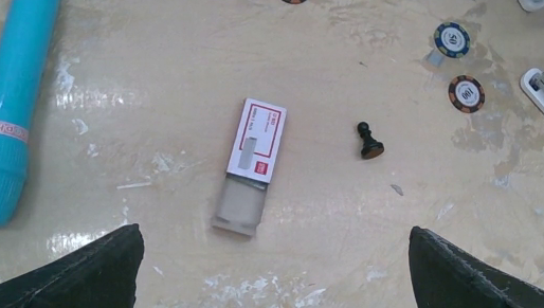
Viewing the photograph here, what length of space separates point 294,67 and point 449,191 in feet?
0.608

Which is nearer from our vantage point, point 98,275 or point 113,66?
point 98,275

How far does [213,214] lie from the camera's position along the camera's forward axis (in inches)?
14.76

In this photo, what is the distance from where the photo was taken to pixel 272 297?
1.202 ft

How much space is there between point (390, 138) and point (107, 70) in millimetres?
256

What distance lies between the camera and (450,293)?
10.7cm

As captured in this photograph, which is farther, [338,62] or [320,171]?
[338,62]

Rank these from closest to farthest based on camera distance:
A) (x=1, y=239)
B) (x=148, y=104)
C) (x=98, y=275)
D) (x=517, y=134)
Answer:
1. (x=98, y=275)
2. (x=1, y=239)
3. (x=148, y=104)
4. (x=517, y=134)

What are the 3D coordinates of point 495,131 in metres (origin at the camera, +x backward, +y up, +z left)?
(-0.443, 0.022, -0.225)

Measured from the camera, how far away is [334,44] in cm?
43.5

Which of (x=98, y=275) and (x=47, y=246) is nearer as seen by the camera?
(x=98, y=275)

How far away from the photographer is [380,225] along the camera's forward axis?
39.7 centimetres

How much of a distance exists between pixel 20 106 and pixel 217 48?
16.4 centimetres

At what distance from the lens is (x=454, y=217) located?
1.350ft

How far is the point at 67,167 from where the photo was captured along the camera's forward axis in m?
0.366

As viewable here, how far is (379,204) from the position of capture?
402 mm

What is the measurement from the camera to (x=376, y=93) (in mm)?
430

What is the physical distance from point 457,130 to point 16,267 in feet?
1.296

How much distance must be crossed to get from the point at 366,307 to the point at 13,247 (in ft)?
0.917

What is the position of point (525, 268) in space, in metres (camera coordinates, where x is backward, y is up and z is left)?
(-0.411, -0.108, -0.240)

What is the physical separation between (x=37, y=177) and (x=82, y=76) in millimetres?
89

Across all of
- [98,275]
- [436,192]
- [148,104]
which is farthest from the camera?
[436,192]

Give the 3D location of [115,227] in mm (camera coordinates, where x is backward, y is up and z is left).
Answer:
(-360, -57, 121)
